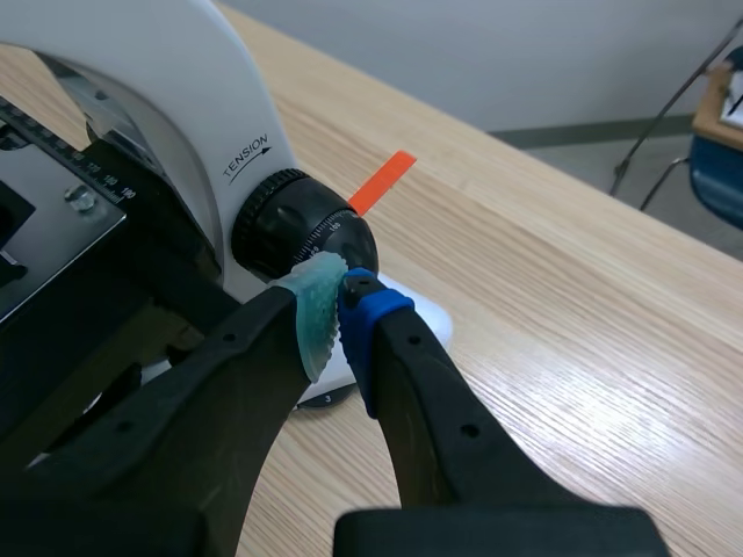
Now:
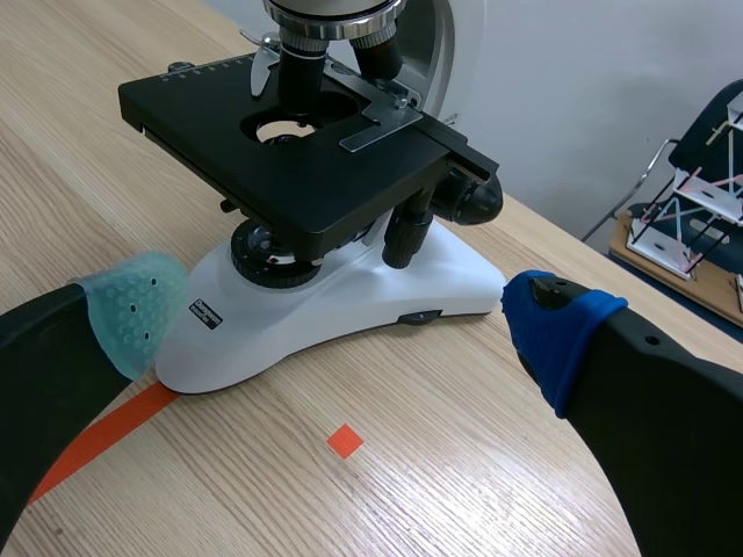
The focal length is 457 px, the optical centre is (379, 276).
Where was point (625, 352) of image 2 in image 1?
on the gripper
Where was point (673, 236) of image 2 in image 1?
out of view
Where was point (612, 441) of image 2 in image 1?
on the gripper
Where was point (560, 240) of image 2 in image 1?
[569, 198]
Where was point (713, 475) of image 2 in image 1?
on the gripper
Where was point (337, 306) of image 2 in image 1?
hidden
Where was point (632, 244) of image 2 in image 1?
[728, 115]
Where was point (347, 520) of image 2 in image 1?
out of view
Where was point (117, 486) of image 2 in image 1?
out of view
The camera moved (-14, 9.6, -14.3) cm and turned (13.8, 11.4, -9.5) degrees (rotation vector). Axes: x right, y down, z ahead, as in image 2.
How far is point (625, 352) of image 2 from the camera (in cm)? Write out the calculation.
Same point in image 1: it moves with the camera, so can't triangulate
Depth ≈ 8.2 cm
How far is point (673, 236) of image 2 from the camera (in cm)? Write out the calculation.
Same point in image 1: out of view, so can't triangulate
Depth ≈ 116.7 cm
